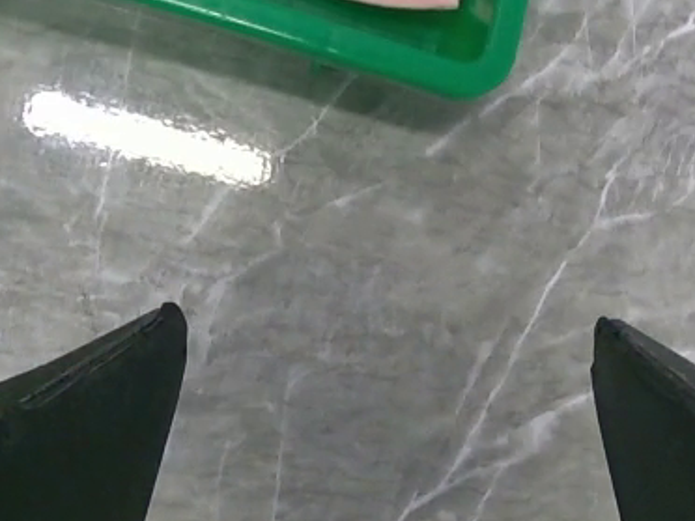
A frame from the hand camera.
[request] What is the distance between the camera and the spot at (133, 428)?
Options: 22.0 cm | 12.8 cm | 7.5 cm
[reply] 12.8 cm
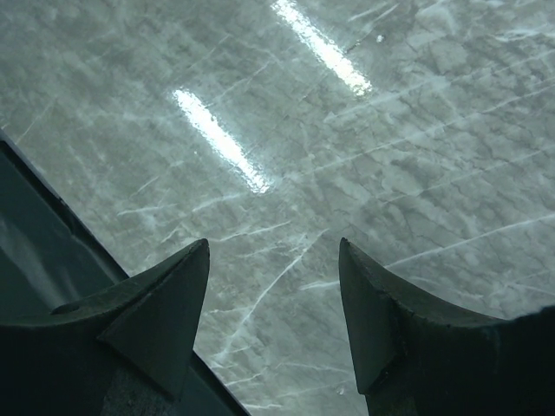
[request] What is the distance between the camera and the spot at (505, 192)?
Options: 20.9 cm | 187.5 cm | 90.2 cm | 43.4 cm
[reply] 20.9 cm
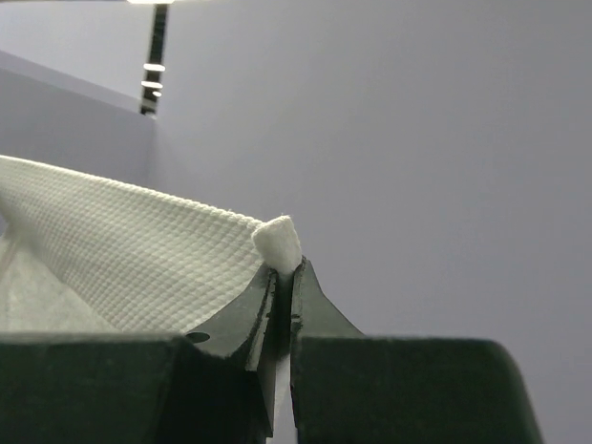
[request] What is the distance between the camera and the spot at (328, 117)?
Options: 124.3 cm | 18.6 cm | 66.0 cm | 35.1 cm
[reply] 66.0 cm
